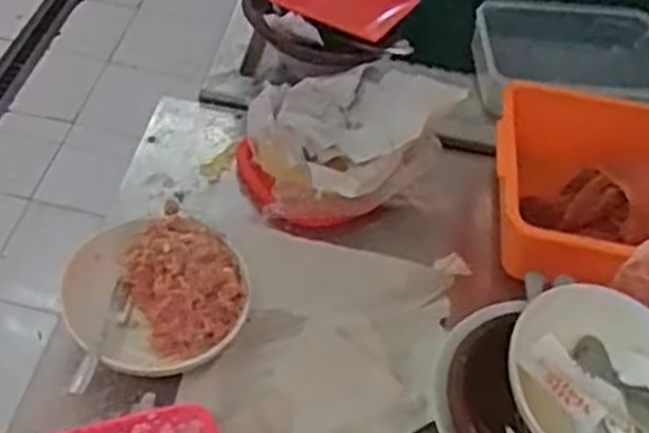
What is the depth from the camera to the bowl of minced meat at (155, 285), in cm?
72.8
